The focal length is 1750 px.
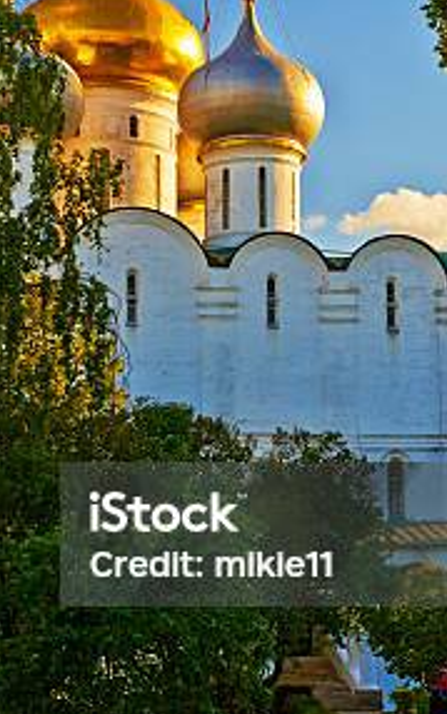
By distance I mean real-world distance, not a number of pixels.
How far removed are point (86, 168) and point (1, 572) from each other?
4532 mm

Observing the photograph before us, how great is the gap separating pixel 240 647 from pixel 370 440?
98.0 ft

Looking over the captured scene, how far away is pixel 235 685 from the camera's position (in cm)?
1557

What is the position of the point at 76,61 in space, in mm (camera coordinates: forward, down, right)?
(47343, -8080, -4025)

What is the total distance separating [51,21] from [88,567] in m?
34.4

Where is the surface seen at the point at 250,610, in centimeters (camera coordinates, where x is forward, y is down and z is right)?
(1571, 226, 24)

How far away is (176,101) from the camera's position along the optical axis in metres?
48.5

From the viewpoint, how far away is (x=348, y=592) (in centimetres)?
3798

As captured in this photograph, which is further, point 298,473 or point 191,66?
point 191,66

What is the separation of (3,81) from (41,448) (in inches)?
148

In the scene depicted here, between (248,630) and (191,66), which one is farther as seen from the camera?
(191,66)

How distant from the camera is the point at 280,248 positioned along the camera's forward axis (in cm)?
4540

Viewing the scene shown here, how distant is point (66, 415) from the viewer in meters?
18.3

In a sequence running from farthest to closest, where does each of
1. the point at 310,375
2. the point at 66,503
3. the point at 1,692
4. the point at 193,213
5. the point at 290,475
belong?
1. the point at 193,213
2. the point at 310,375
3. the point at 290,475
4. the point at 66,503
5. the point at 1,692

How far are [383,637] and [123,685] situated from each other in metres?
22.5

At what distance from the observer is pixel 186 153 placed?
51.6 meters

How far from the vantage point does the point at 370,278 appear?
151 feet

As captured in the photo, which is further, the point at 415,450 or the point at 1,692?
the point at 415,450

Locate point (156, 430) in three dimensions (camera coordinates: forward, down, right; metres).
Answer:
(29.97, 1.26, -1.16)

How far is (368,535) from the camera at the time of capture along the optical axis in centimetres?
3846

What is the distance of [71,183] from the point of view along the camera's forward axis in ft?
60.6

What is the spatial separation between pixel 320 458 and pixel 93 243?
68.2 feet

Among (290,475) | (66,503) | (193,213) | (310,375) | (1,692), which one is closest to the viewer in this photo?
(1,692)
